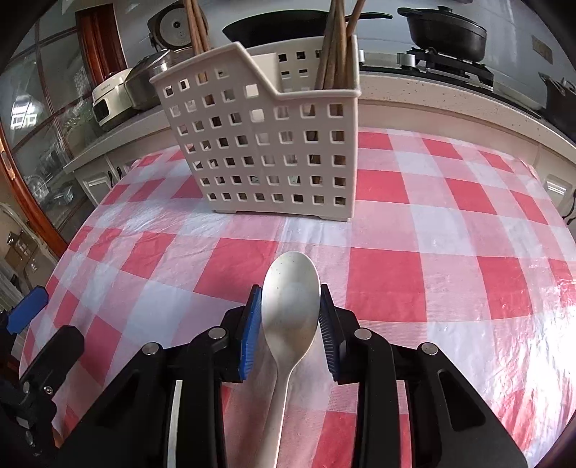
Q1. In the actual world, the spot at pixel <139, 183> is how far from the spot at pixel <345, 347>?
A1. 16.2 inches

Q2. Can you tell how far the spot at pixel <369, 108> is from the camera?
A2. 11.2 inches

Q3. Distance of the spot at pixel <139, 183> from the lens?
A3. 12.9 inches

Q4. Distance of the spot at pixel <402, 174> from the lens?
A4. 8.6 inches

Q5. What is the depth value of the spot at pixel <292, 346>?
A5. 4.4 inches

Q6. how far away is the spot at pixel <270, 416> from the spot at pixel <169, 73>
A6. 8.9 inches

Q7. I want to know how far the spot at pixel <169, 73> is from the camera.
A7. 4.3 inches

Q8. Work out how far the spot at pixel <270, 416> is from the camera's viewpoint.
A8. 3.5 inches

